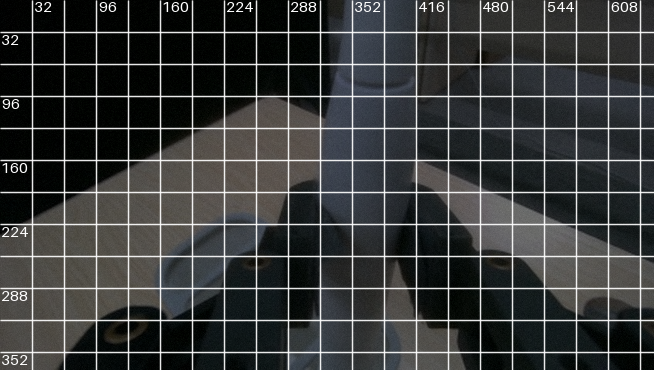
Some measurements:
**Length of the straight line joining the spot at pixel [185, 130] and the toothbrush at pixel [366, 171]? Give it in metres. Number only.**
1.08

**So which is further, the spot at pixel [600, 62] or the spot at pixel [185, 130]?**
spot at pixel [600, 62]

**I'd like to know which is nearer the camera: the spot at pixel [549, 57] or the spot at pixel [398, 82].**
spot at pixel [398, 82]

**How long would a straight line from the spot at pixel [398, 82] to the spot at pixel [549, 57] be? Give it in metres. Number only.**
1.61

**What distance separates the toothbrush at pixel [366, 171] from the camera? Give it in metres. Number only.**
0.08

